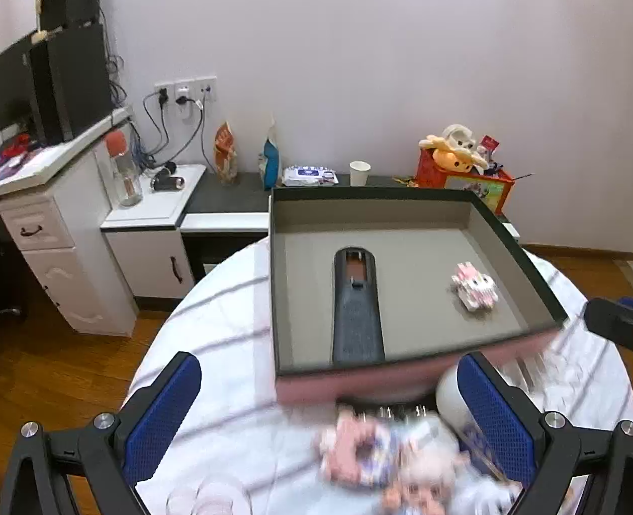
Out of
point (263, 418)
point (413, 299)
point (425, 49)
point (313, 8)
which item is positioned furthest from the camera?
point (425, 49)

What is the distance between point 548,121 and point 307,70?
107.9 centimetres

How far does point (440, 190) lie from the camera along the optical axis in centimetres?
38.9

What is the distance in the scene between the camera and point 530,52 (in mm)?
815

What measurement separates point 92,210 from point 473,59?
1.44 meters

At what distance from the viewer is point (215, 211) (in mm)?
965

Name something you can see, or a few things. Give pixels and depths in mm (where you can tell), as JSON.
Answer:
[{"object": "small doll", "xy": [414, 497], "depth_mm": 148}, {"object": "white desk", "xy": [57, 215]}, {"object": "pink toy", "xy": [354, 446], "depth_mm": 187}, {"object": "dark box", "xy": [509, 240], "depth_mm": 323}, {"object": "paper cup", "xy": [359, 172], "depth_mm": 1059}, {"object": "low dark shelf", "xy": [233, 196], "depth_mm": 1034}]

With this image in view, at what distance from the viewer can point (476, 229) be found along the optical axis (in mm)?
389

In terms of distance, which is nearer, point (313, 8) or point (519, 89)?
point (313, 8)

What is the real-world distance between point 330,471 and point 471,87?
1.26 m

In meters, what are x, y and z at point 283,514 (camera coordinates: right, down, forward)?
(-0.025, 0.179, 0.161)

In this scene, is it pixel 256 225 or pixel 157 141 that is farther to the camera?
pixel 157 141

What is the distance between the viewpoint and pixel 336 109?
1.04m

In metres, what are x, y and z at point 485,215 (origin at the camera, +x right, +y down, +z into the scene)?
(0.226, -0.057, 0.367)

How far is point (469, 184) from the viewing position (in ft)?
3.18

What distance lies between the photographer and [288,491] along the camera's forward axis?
17.6cm

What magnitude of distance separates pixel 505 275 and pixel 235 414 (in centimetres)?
33.2

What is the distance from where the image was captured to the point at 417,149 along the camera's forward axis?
3.752 ft
